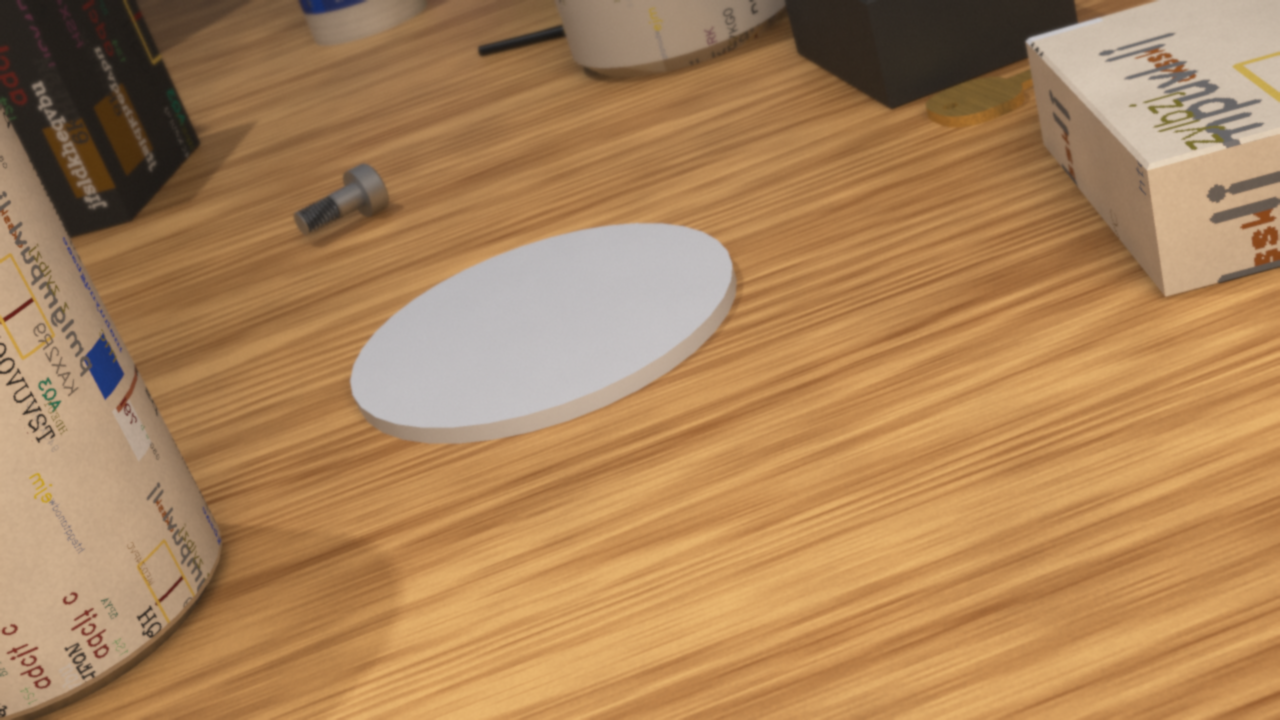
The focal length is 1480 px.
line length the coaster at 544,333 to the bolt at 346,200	13.5cm.
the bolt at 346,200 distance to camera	44.0cm.
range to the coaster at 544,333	33.0cm.
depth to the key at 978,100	37.9cm.
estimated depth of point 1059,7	39.9cm.
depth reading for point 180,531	27.2cm.
